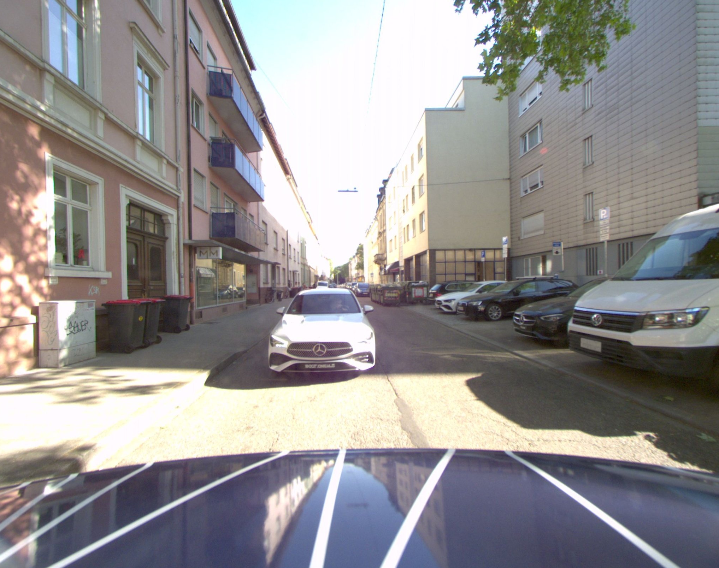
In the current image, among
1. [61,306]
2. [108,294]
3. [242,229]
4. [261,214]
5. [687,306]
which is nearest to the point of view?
[687,306]

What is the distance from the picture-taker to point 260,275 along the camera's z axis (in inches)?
777

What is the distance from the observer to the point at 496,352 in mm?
7655

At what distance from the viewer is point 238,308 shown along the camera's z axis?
15.6 metres

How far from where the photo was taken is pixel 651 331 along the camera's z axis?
14.4ft

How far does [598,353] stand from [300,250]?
38.7 m

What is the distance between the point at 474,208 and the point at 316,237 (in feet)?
161

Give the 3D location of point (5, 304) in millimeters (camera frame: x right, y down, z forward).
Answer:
(-5306, 311, 4540)

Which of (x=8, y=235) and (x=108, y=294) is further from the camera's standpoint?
(x=108, y=294)

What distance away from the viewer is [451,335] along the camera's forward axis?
10061 millimetres

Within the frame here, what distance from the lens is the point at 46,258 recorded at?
524 centimetres

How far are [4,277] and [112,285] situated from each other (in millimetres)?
2312

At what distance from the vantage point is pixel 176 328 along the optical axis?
8685mm

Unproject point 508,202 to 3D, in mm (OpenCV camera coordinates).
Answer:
(10637, -5816, 23708)

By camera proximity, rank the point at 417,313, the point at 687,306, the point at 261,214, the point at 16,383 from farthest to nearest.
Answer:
the point at 261,214
the point at 417,313
the point at 16,383
the point at 687,306

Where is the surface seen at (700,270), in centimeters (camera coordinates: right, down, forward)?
(562, -22, 562)

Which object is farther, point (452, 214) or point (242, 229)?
point (452, 214)

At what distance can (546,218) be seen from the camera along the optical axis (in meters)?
19.9

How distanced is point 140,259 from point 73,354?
356 centimetres

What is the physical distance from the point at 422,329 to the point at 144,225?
9135 mm

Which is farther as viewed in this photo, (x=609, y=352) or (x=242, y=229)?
(x=242, y=229)

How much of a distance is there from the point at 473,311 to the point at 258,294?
512 inches

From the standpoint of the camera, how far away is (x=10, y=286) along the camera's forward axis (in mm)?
4625
